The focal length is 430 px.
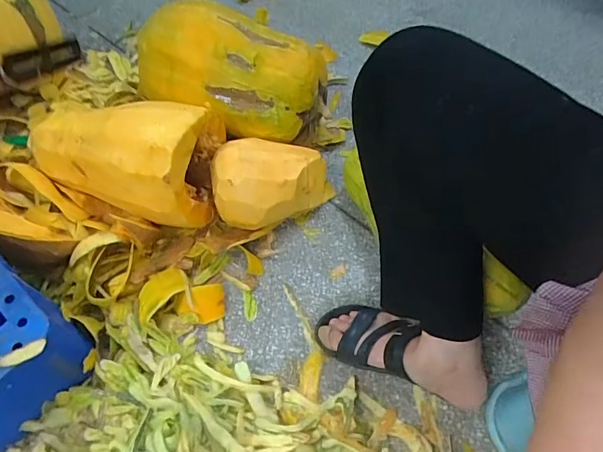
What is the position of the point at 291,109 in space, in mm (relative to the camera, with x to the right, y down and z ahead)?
(-16, -177, 654)

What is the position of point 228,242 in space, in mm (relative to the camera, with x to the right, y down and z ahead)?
(-113, 26, 670)

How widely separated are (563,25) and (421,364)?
0.717 meters

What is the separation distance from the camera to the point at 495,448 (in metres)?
0.554

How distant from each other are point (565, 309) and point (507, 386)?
0.888 ft

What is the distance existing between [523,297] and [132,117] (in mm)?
552

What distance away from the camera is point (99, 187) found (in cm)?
62.8

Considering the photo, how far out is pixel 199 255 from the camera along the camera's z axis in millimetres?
679

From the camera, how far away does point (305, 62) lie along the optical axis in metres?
0.628

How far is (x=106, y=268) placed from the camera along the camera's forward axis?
64.1 cm

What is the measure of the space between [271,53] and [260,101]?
70mm

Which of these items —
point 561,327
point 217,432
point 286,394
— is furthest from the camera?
point 286,394

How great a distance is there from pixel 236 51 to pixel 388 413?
1.822 feet

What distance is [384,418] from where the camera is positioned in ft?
1.876

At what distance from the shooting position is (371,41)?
0.848 metres

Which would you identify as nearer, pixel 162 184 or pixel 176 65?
pixel 162 184

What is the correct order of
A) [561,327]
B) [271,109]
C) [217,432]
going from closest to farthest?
[561,327], [217,432], [271,109]

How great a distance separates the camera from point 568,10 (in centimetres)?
81.1

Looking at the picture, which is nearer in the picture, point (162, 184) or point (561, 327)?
point (561, 327)

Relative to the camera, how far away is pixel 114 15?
927mm

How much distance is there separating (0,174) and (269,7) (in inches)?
23.94

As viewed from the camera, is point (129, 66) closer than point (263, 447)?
No

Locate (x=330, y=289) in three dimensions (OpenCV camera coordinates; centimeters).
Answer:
(4.5, 10.0, 67.3)
